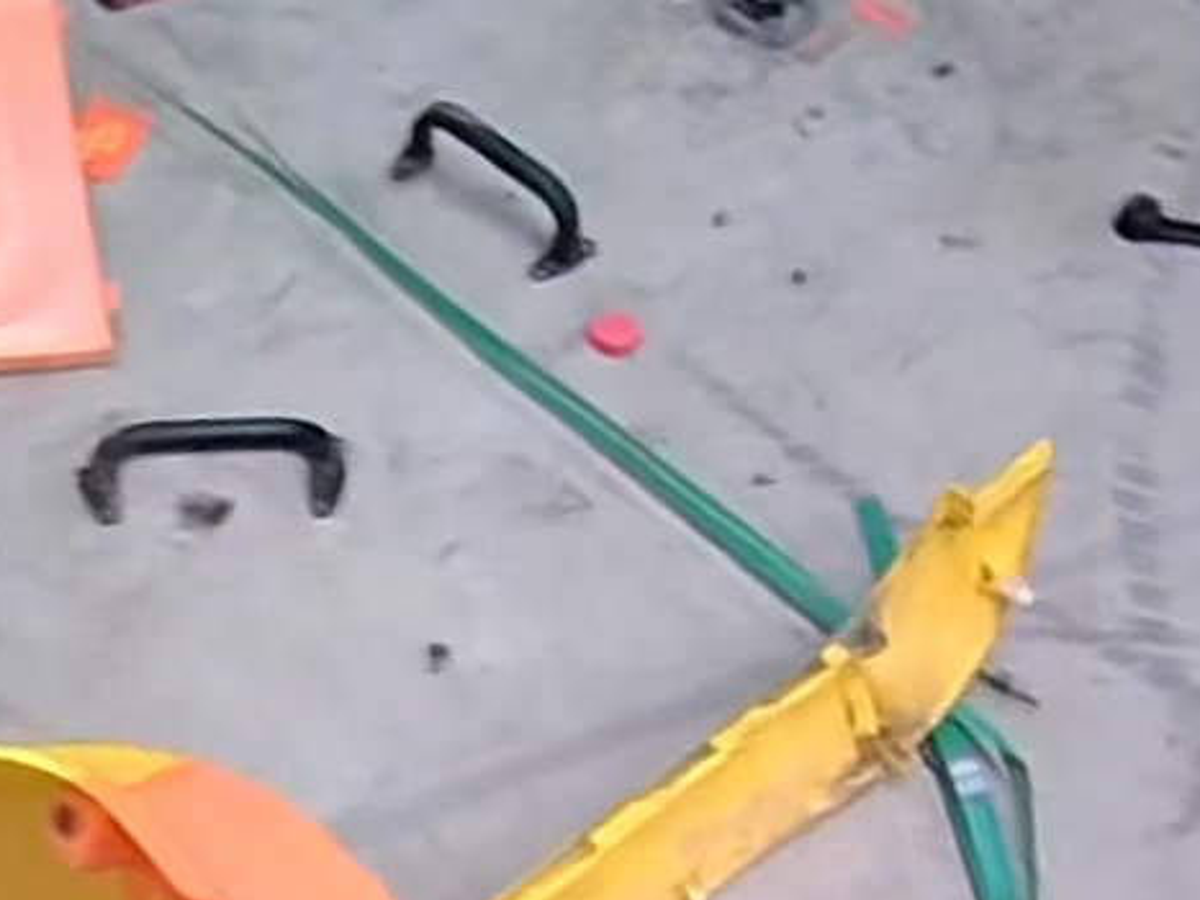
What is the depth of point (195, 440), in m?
0.95
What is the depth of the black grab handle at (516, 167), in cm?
110.0
